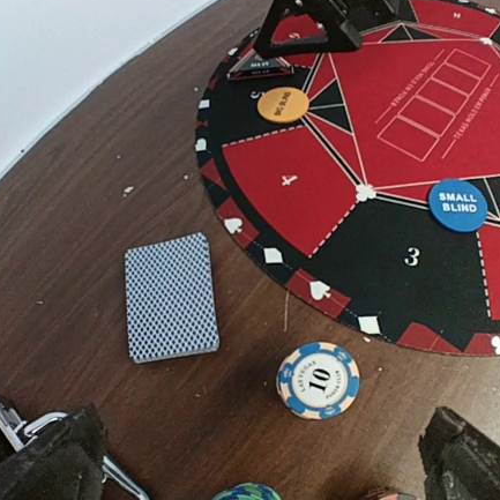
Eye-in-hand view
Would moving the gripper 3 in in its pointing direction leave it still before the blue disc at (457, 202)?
yes
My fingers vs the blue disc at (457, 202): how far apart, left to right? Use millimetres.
Something like 150 mm to the right.
